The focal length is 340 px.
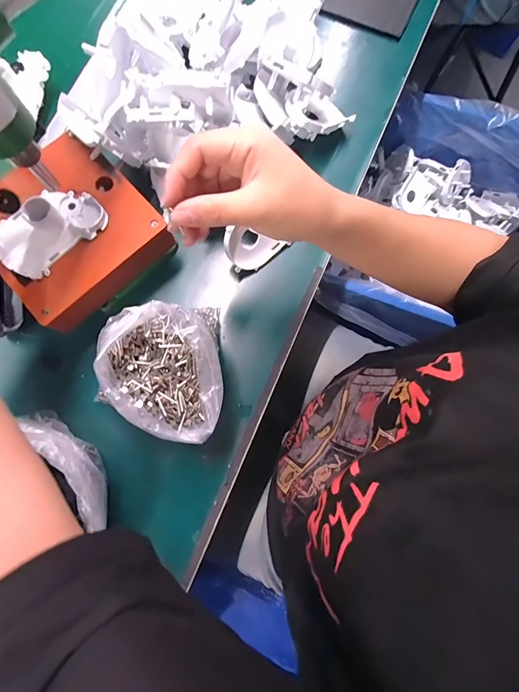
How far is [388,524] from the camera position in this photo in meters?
0.202

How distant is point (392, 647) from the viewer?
16.5 centimetres

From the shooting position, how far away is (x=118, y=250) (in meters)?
0.338

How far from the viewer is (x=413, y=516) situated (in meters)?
0.200

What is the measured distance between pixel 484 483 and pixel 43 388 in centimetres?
39.0

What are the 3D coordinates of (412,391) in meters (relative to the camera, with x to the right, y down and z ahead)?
(0.114, 0.033, 0.262)

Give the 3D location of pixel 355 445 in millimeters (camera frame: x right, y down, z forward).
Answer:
(87, 90, 319)

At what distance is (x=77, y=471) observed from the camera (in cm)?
30.1

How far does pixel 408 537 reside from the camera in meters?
0.195

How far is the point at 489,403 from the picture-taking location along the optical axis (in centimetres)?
20.9

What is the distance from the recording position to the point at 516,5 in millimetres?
713

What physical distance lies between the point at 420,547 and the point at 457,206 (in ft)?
2.504

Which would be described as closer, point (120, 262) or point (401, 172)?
point (120, 262)

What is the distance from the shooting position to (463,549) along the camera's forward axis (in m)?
0.183

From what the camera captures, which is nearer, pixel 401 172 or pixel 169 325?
pixel 169 325

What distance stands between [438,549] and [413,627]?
3.8 centimetres

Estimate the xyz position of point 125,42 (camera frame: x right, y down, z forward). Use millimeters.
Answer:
(-133, -300, 321)

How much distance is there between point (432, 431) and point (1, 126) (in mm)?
333

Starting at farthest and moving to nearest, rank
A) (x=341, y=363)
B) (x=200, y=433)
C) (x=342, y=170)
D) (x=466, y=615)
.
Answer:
(x=341, y=363) → (x=342, y=170) → (x=200, y=433) → (x=466, y=615)

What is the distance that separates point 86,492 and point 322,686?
22.3 centimetres

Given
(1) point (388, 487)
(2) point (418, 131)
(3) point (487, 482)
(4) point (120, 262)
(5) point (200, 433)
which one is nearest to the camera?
(3) point (487, 482)

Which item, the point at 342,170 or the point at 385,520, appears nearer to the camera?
the point at 385,520

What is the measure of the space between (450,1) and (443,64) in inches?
16.57
